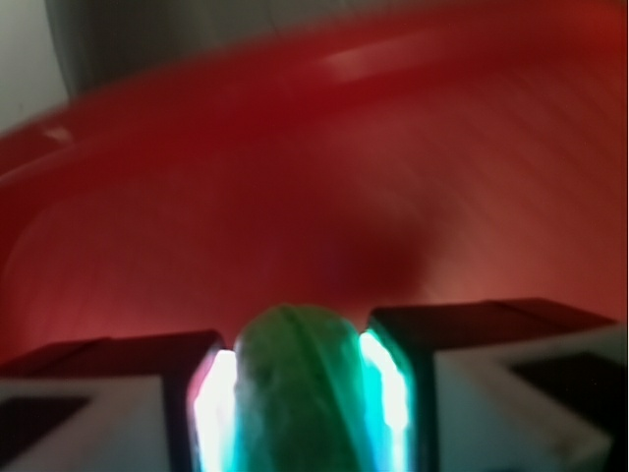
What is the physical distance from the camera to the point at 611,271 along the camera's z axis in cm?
10.9
